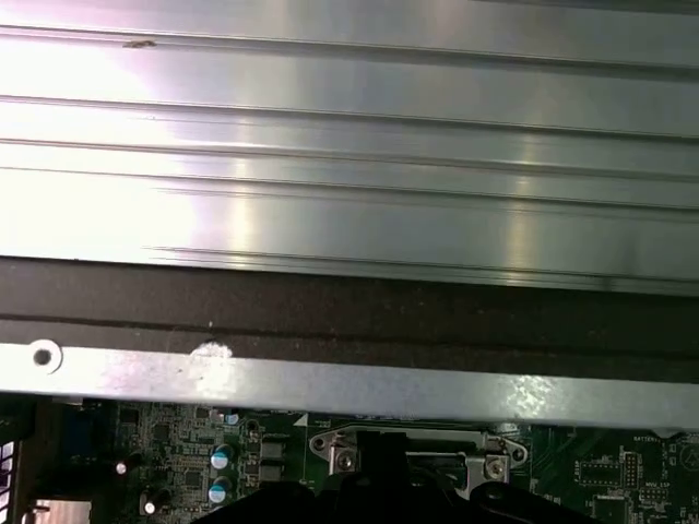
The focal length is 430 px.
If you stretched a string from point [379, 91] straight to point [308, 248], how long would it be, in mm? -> around 95 millimetres
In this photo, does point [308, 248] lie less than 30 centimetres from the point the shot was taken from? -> yep
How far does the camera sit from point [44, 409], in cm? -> around 17.8 centimetres
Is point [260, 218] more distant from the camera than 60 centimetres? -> nope
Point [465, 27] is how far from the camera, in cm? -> around 23.4 centimetres
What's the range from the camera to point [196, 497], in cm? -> around 20.1 centimetres
